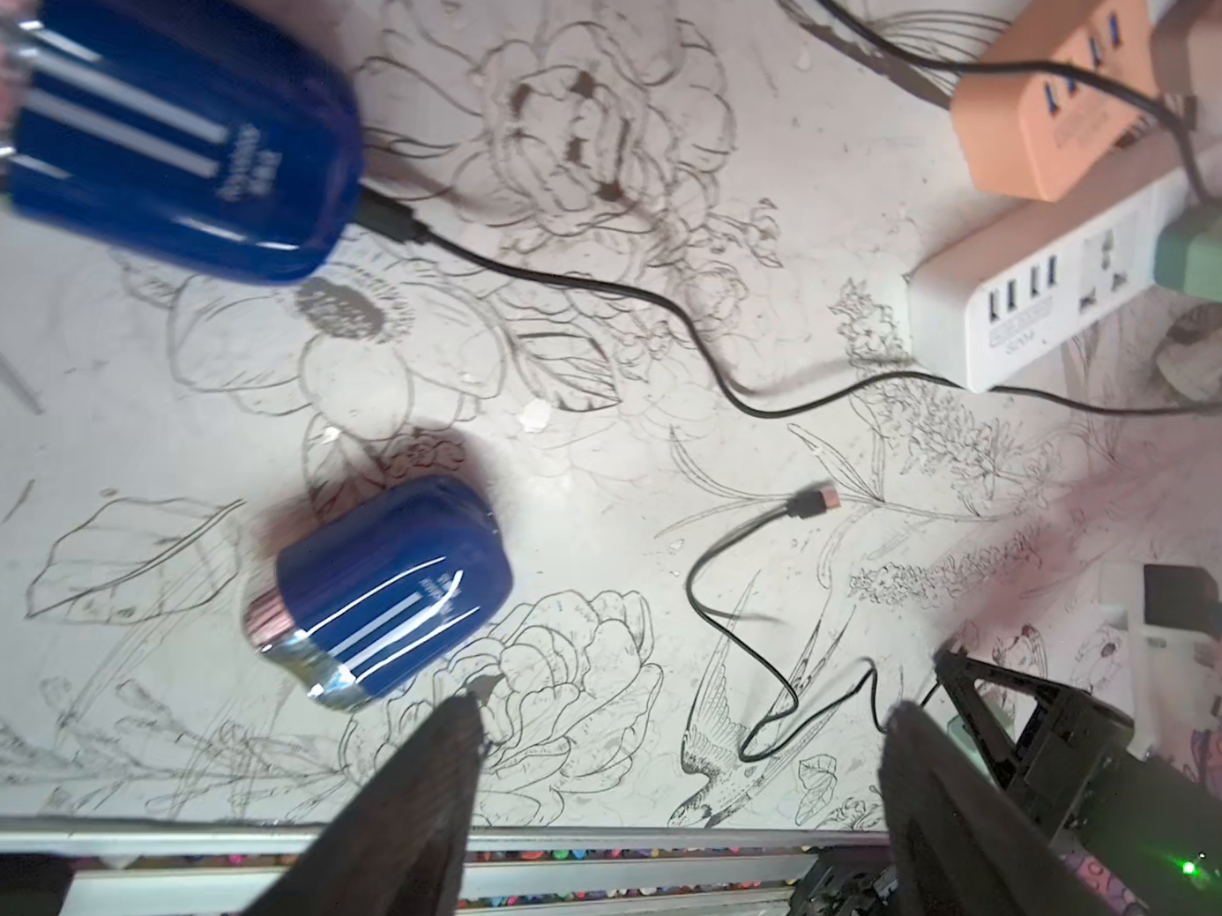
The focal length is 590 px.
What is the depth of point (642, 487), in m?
0.24
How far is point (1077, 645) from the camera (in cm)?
47.3
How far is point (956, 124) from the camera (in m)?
0.23
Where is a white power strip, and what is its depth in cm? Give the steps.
Pixel: (1021, 285)
Opposite edges: (913, 350), (1189, 191)
Size in pixels = √((1189 − 913)² + (350 − 191)²) = 319 px
True size ≈ 13.5 cm
Distance from the camera = focal length × true size / size in pixels = 590 × 13.5 / 319 = 25.0 cm
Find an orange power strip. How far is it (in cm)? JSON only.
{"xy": [1039, 127], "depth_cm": 20.9}
